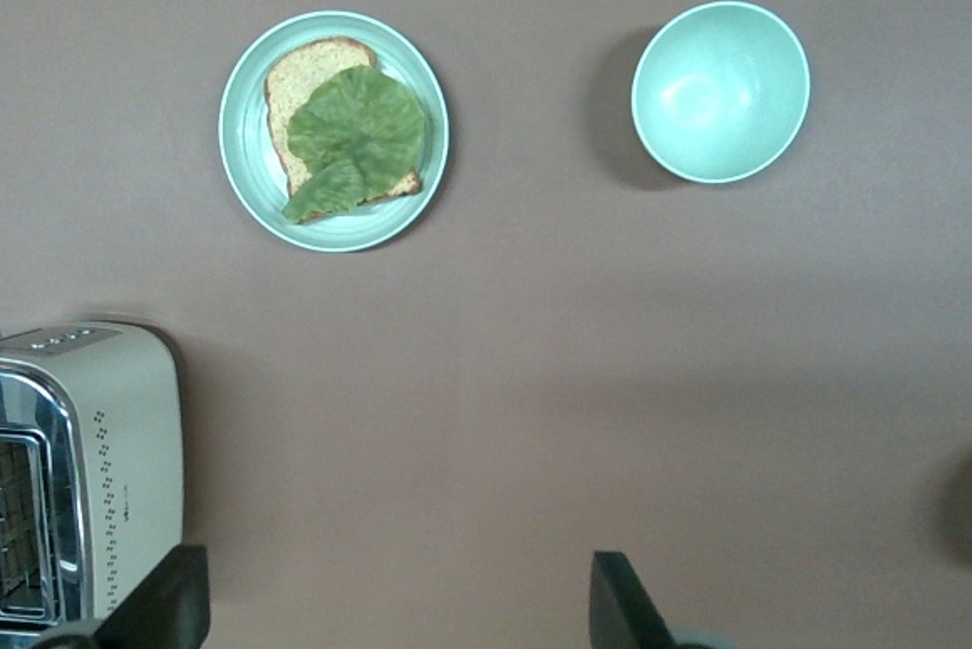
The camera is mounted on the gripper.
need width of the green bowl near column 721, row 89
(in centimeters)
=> 13.3 cm
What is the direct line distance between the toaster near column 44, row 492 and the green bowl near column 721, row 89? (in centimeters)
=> 62.3 cm
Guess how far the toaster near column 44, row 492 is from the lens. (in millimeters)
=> 477 mm
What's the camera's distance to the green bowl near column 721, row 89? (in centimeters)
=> 54.2 cm
